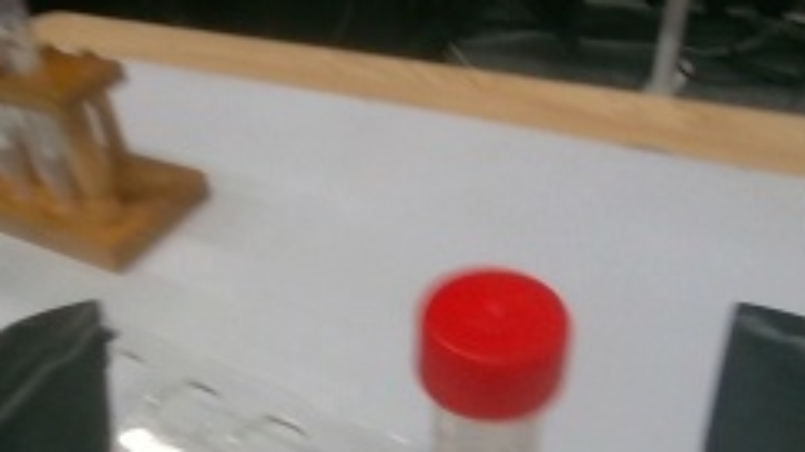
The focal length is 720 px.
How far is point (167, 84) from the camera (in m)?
0.47
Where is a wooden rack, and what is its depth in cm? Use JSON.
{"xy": [141, 194], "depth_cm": 34.4}
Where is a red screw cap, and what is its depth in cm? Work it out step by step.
Position in the image: (493, 327)
Endpoints: (420, 345), (567, 345)
Size in pixels = 567 − 420 = 147 px
True size ≈ 1.9 cm
Depth = focal length × true size / size in pixels = 720 × 1.9 / 147 = 9.3 cm
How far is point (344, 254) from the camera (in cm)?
31.6
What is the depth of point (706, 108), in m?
0.41
